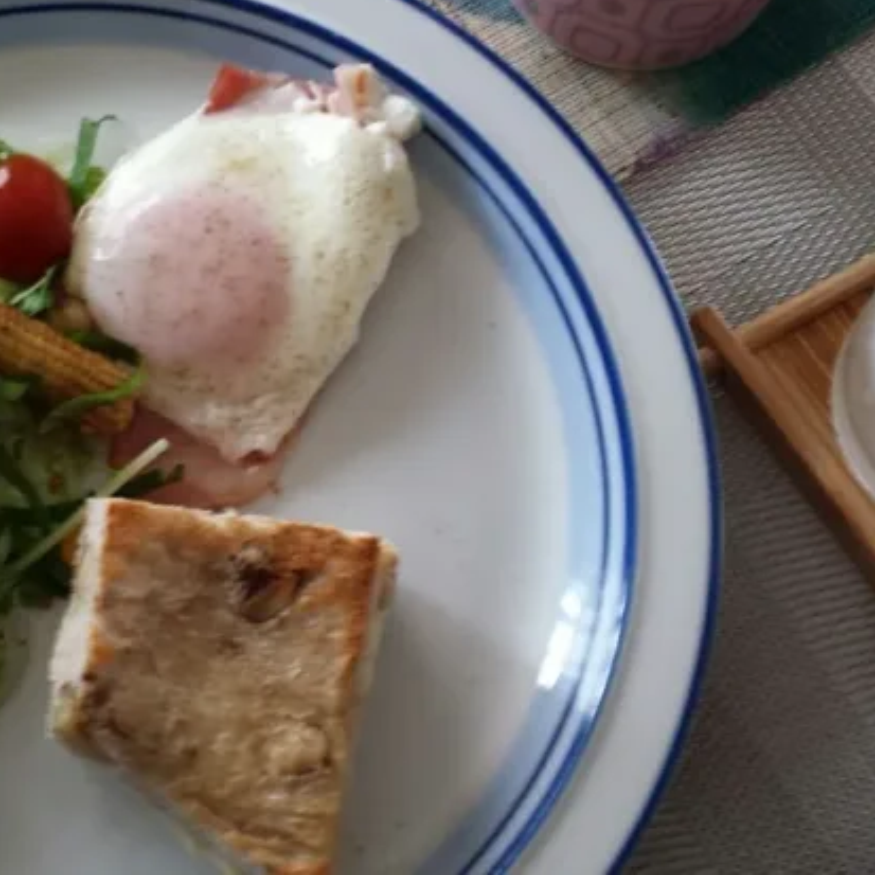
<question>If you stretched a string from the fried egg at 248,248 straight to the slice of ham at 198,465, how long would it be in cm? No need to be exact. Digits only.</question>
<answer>4</answer>
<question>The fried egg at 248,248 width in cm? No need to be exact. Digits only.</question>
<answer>6</answer>
